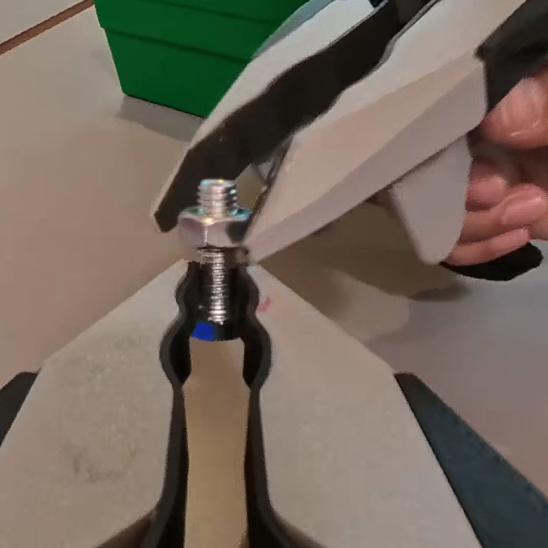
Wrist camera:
Give the range difference of the point at (x=512, y=378) relative to the point at (x=387, y=523). Tell me briefly. The point at (x=512, y=378) is 6.9 inches farther back.
For the point at (x=261, y=409) and the point at (x=513, y=431), whose distance to the camera is larger? Tell me briefly. The point at (x=513, y=431) is farther.
For this image, determine the depth of the point at (x=263, y=67). Tell me briefly. Somewhere near 6.8 inches.
Please report the distance between the lens and the point at (x=296, y=190). Tell me briefly. I'd estimate 4.9 inches.
Find out if the point at (x=412, y=366) is farther than 20 inches from the camera no
